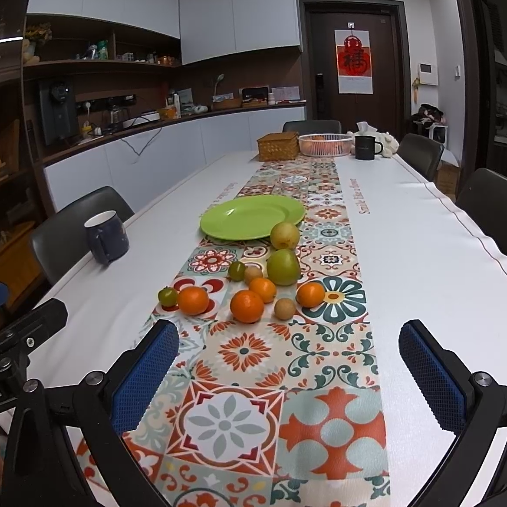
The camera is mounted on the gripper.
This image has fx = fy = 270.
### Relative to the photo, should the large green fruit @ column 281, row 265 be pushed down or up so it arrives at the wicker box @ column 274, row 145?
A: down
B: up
B

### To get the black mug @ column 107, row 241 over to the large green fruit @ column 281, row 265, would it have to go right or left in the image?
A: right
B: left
A

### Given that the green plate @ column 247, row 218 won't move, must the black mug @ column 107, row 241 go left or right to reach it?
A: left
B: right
B

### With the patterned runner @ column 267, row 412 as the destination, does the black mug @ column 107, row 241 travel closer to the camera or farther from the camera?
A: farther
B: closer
B

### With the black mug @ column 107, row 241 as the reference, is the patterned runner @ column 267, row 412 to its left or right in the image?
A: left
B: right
B

